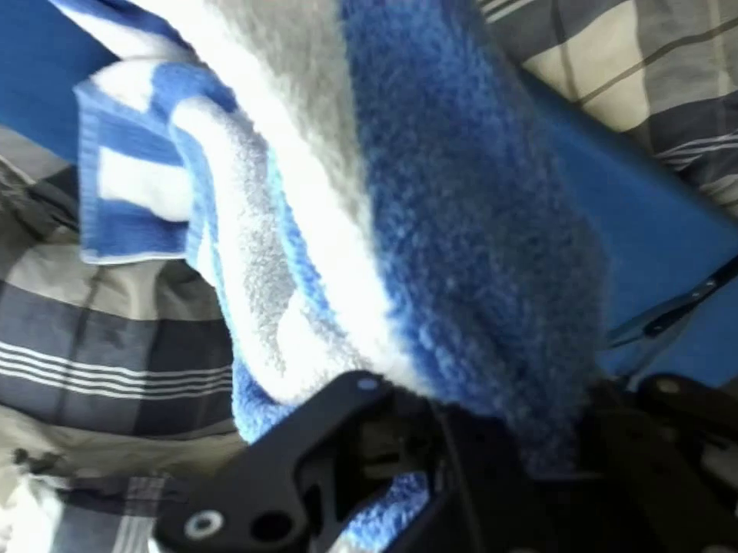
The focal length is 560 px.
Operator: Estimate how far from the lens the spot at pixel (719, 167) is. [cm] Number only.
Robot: 69.8
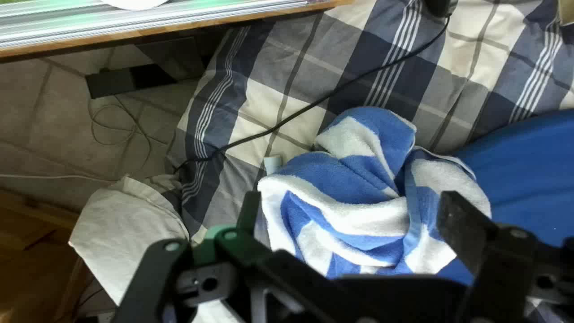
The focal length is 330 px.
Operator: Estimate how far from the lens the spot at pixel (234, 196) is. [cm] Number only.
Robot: 61.7
